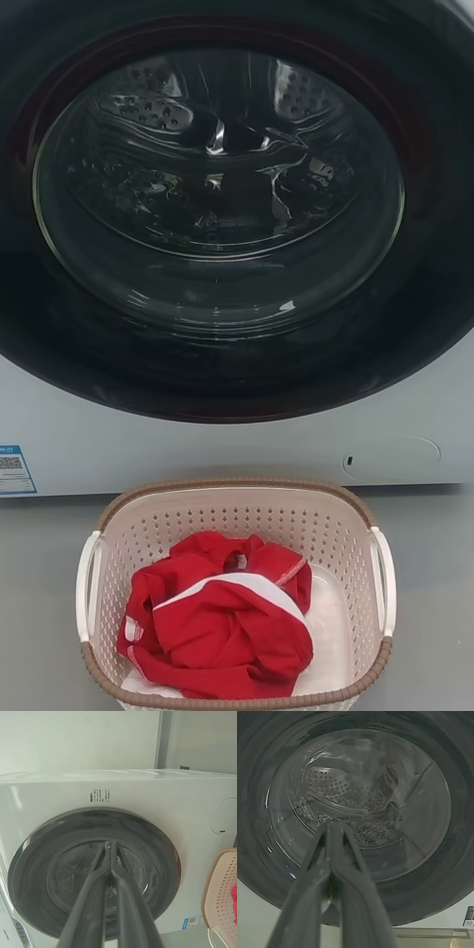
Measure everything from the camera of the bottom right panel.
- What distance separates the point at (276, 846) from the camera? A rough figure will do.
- About 0.50 m
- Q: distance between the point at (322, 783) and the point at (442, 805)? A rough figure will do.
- About 0.20 m
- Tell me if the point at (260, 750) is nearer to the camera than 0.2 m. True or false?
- False
